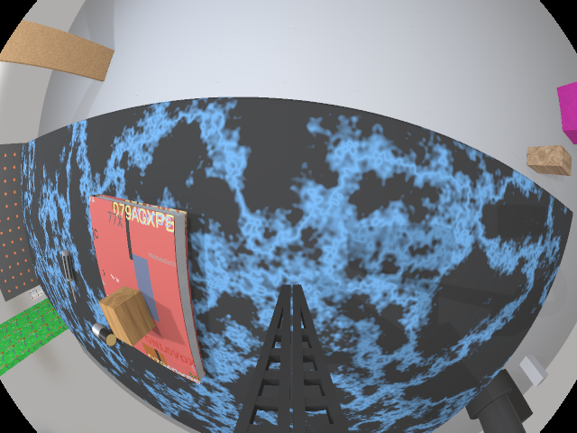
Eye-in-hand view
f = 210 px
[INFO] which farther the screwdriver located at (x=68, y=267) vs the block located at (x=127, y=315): The screwdriver.
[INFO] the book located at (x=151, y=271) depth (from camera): 141 millimeters.
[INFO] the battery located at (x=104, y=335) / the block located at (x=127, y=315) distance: 213 millimeters.
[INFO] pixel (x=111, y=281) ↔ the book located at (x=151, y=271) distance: 92 millimeters.
